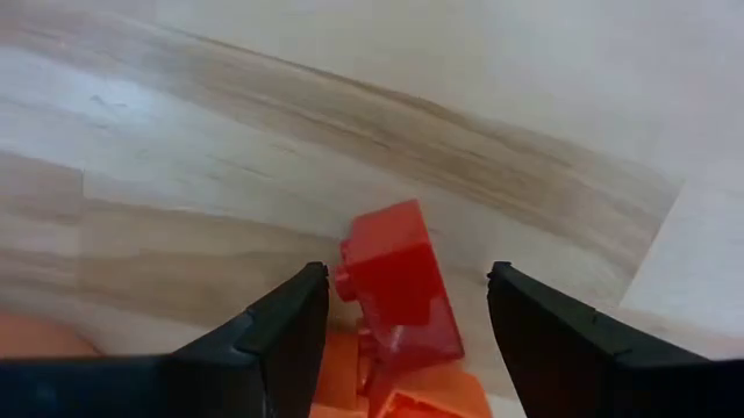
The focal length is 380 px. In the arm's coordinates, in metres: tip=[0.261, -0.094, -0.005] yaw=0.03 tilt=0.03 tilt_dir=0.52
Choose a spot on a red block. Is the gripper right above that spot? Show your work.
Red block: pixel (388, 276)
Going straight down, the gripper lands at: (410, 278)
Error right in the image ≈ -0.007 m
Error up in the image ≈ 0.009 m
Image right, in the arm's axes = (cos(yaw), sin(yaw)) = (cos(0.03), sin(0.03)) = (1.000, 0.030)
Image up, in the arm's axes = (-sin(yaw), cos(yaw)) = (-0.030, 1.000)
Move = error right · image right + error up · image up = -0.007 · (1.000, 0.030) + 0.009 · (-0.030, 1.000) = (-0.007, 0.009) m
New position = tip + move = (0.261, -0.094) + (-0.007, 0.009) = (0.254, -0.085) m
Length of the move = √((-0.007)² + 0.009²) = 0.011 m
Lined up (within 0.02 m)? 0.011 < 0.02, so yes
